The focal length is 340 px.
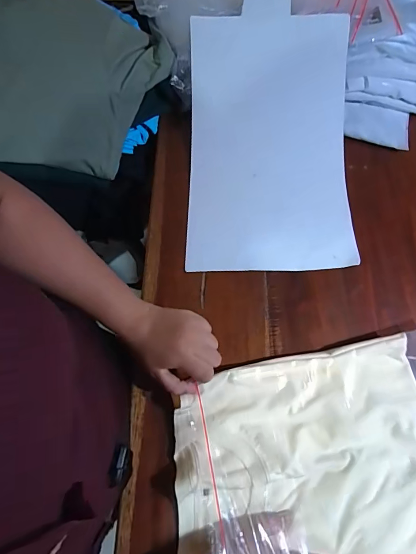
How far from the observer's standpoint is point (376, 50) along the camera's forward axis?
540 millimetres

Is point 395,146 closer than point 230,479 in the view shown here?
No

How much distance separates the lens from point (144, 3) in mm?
579

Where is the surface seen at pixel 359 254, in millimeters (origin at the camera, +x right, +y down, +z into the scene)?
(253, -40, 532)

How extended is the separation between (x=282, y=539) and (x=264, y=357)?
0.20 m

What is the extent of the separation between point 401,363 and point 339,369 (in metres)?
0.10

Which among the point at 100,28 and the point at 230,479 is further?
the point at 100,28

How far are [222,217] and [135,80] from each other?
0.29 m

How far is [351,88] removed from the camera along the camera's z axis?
1.869 ft

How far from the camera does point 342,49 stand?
54.4 cm

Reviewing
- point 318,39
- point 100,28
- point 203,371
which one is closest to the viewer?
point 203,371

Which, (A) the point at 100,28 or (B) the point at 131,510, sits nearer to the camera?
(B) the point at 131,510

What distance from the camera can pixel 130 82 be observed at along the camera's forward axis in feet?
1.95

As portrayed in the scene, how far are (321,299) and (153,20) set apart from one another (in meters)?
0.61

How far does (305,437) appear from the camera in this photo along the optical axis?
18.13 inches

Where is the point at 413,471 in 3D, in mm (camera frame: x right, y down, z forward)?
(264, 241, 434)

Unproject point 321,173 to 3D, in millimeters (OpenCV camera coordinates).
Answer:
(212, -193, 581)

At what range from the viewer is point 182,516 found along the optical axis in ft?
1.49

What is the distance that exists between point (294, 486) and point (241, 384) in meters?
0.13

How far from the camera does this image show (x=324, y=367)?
1.570 feet

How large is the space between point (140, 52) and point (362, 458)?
749 mm

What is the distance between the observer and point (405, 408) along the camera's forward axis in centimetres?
45.5

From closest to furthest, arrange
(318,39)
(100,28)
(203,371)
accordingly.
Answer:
(203,371) < (318,39) < (100,28)
